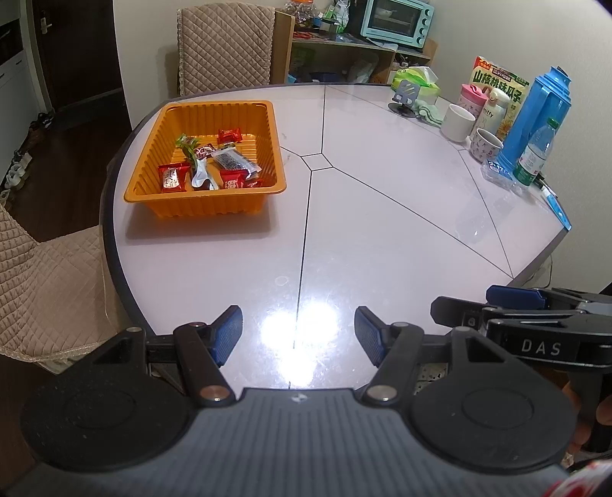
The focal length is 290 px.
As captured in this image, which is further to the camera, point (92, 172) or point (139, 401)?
point (92, 172)

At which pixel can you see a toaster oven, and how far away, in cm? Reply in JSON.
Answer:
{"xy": [396, 19], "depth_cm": 111.5}

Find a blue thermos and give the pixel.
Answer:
(536,118)

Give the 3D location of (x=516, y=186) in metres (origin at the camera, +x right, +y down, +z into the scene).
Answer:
(0.570, -0.144, 0.577)

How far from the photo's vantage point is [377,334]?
0.337ft

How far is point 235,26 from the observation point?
965mm

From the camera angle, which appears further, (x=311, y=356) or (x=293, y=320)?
(x=293, y=320)

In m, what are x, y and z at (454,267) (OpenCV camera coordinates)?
(0.245, 0.041, 0.400)

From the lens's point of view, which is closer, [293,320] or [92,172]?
[293,320]

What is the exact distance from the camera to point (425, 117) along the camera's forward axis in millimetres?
696

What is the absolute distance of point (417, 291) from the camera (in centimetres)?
36.8

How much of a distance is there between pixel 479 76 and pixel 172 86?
1.428 m

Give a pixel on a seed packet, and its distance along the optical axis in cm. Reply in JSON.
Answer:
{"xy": [501, 82], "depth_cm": 62.1}

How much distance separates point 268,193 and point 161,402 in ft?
1.026

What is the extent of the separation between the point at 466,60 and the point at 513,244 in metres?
1.236

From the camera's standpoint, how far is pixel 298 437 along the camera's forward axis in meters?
0.047

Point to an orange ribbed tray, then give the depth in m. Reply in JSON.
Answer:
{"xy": [206, 208], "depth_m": 0.381}

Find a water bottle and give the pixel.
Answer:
(533, 154)

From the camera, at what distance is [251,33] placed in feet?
3.330

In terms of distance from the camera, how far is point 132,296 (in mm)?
308

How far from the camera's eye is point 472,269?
0.403 m

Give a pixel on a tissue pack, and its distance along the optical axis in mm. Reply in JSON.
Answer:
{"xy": [419, 78], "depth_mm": 744}

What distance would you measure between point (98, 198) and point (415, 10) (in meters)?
2.058
